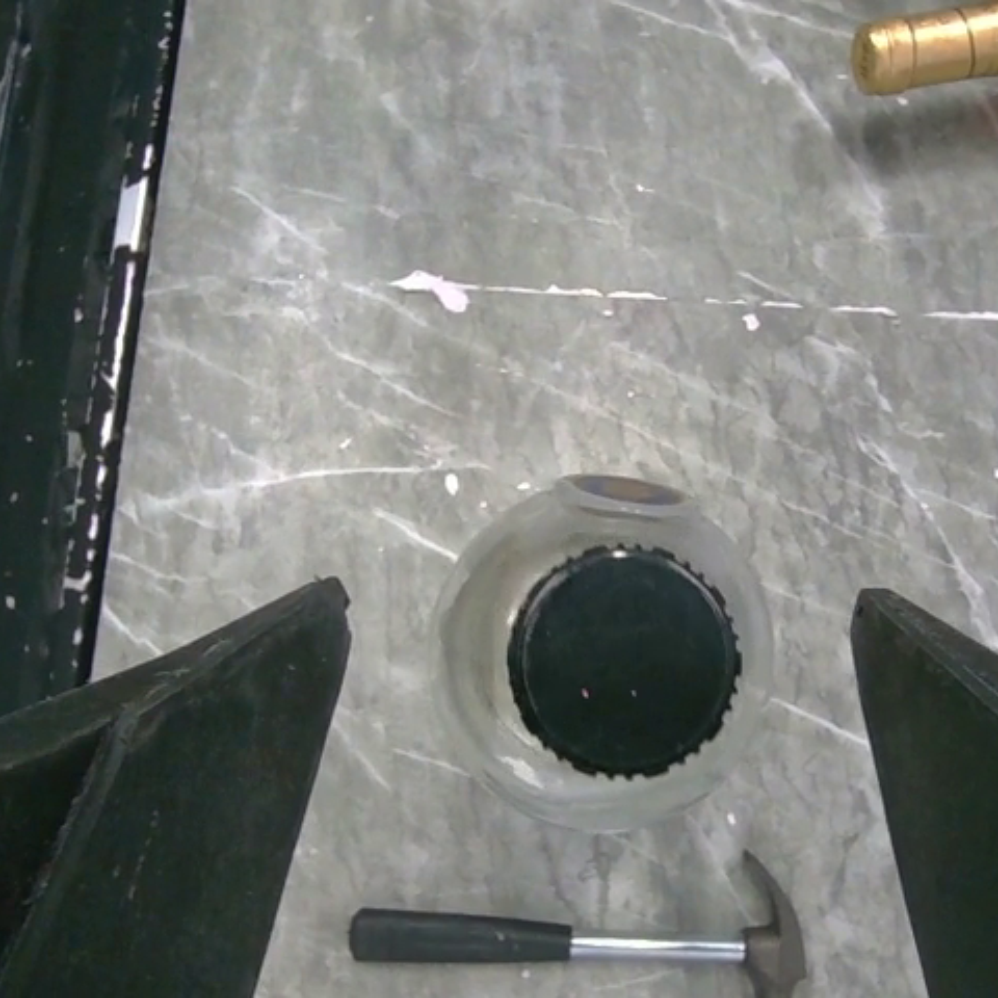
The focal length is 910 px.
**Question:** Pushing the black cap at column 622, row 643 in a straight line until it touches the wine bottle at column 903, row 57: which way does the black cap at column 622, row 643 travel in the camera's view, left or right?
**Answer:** right

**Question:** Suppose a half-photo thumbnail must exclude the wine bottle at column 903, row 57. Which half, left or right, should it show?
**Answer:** left

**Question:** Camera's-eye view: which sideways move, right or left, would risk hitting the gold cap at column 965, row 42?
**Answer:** right

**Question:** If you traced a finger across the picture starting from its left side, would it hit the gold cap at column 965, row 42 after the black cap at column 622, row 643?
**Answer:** yes

